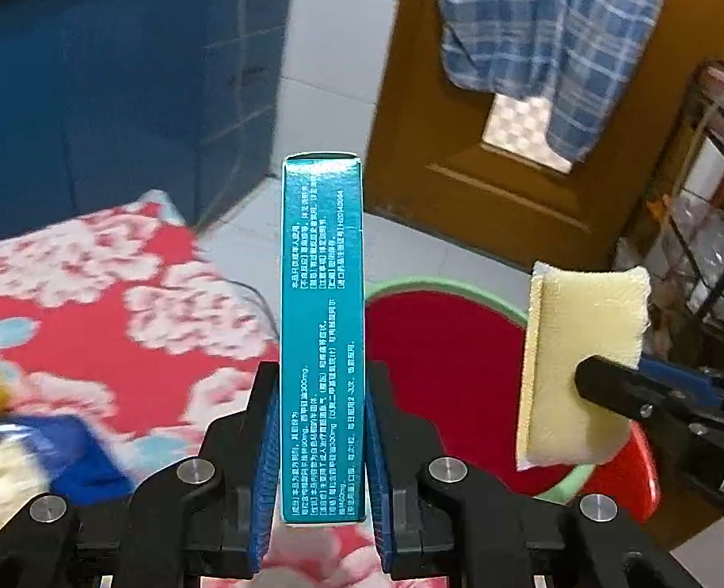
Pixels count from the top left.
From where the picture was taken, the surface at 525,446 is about 21.2 cm away.
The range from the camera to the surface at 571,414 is 19.7 cm.
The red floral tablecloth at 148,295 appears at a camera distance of 35.8 cm.
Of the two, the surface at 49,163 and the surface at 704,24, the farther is the surface at 704,24.
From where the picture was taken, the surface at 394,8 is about 108.9 cm away.
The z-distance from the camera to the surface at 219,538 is 6.5 cm.
